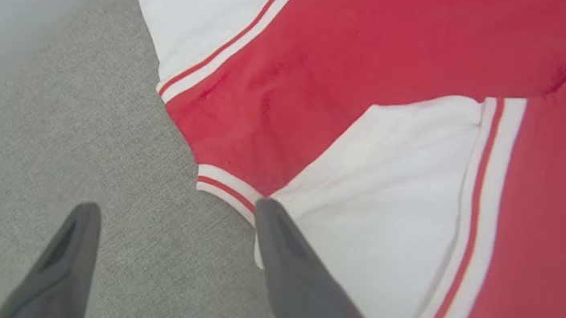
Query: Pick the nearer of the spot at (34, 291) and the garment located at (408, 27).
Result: The spot at (34, 291).
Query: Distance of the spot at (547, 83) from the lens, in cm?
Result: About 25.0 cm.
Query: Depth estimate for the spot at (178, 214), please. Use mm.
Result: About 235 mm.
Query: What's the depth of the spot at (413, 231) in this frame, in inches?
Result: About 8.5 in.
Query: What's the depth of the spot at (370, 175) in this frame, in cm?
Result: About 22.9 cm.
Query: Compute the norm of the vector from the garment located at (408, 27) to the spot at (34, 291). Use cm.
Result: About 25.8 cm.
